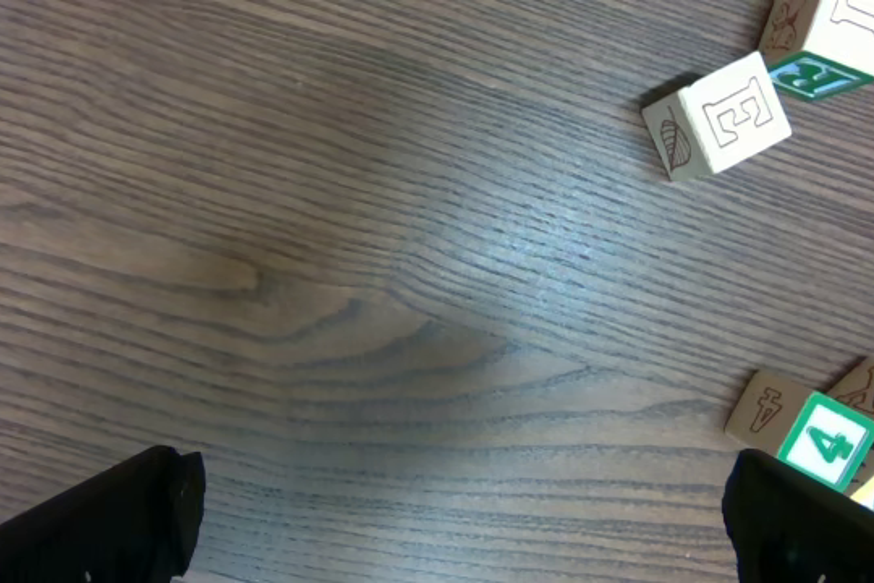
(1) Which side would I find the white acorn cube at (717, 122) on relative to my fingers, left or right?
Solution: right
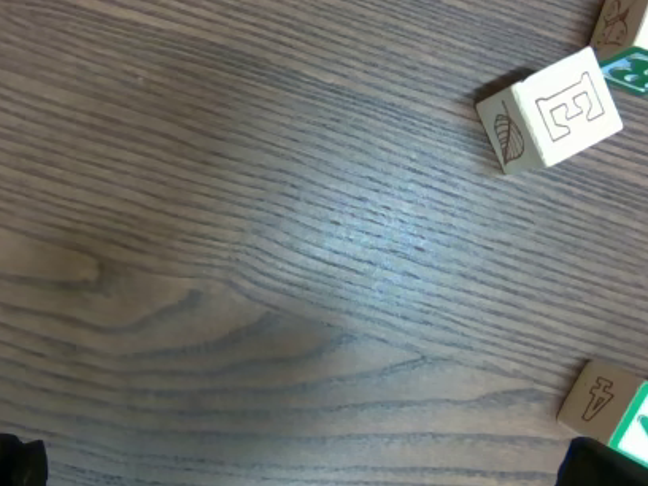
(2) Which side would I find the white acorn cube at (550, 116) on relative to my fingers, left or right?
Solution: right
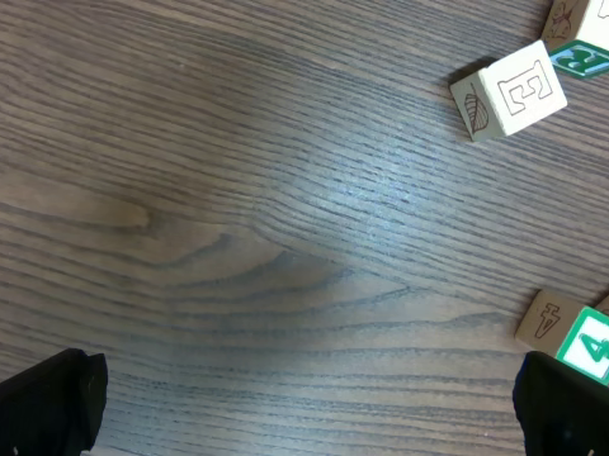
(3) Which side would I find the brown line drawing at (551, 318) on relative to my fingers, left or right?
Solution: right
